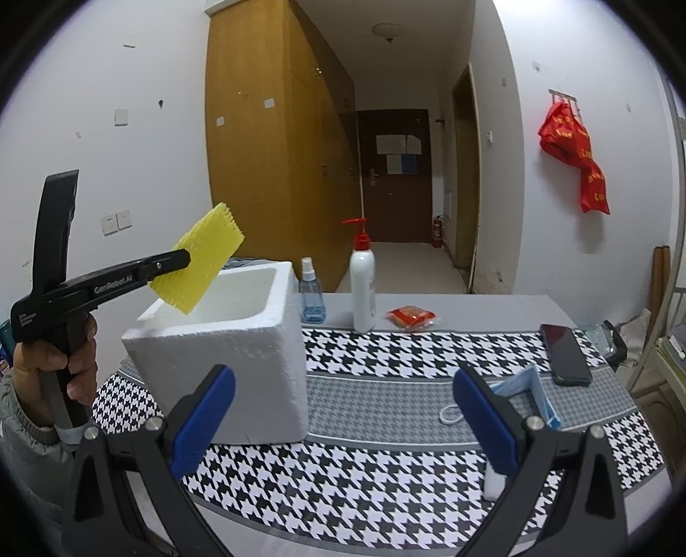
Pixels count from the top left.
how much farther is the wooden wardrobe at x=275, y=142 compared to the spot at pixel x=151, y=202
Roughly 0.254 m farther from the camera.
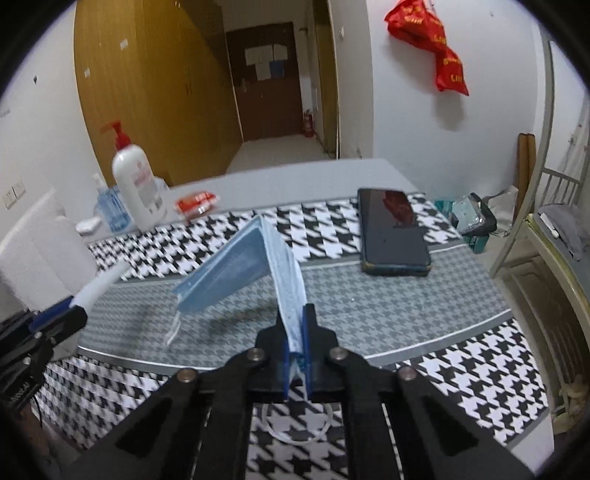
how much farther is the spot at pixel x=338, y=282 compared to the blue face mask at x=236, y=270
Roughly 0.068 m farther from the camera.
